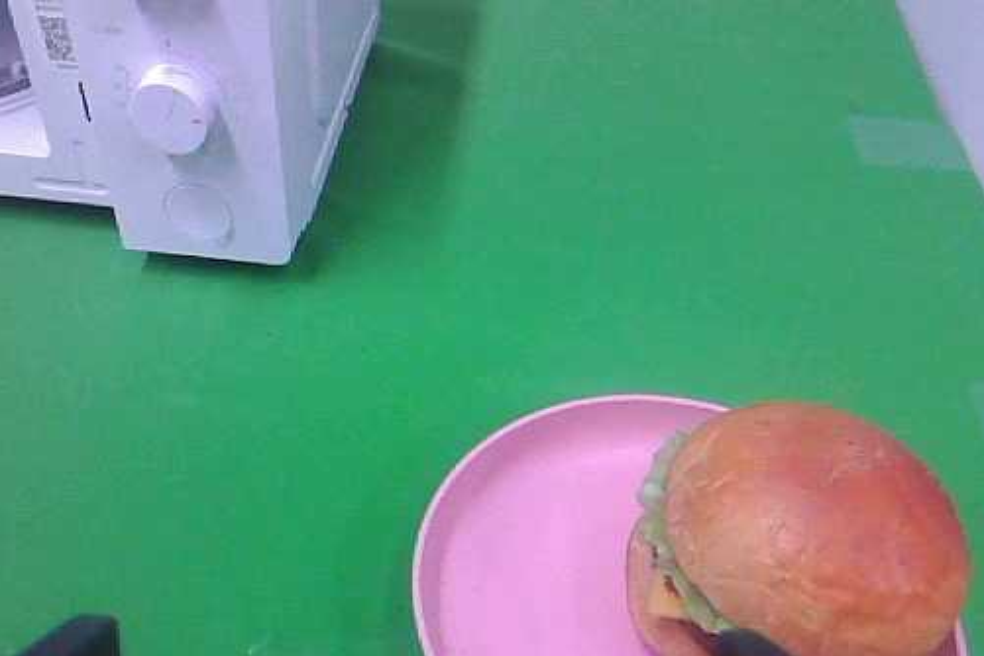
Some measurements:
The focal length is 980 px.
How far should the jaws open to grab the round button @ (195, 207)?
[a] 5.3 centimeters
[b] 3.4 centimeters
[b] 3.4 centimeters
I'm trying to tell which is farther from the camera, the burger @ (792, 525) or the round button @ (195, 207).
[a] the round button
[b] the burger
[a] the round button
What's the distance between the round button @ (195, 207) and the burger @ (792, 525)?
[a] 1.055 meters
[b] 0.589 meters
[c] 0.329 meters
[c] 0.329 meters
